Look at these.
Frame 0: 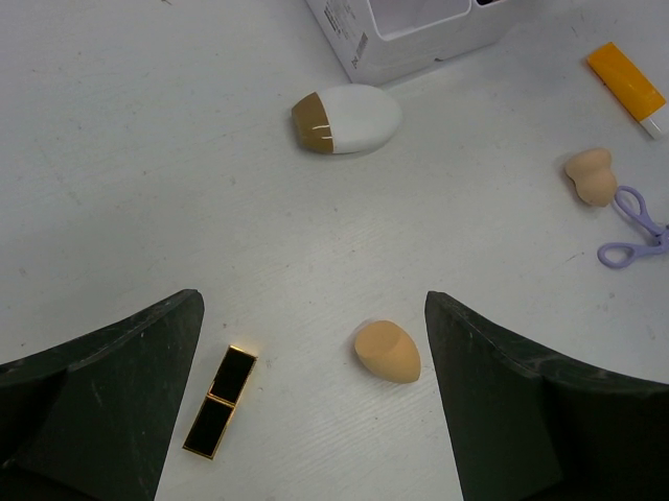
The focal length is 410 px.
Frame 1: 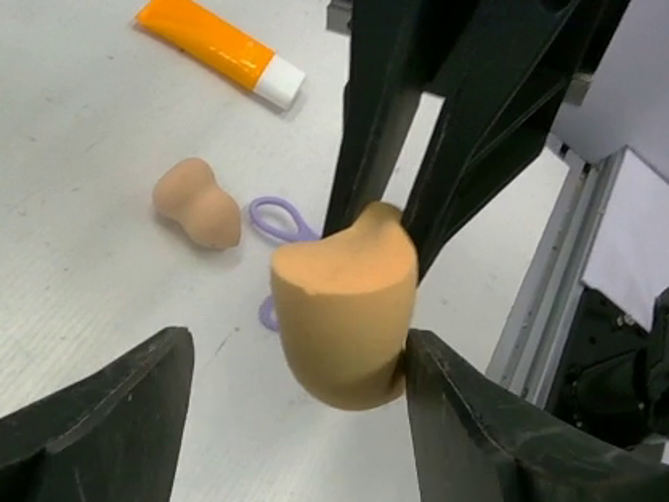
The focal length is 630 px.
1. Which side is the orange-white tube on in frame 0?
Right
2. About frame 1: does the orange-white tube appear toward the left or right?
Left
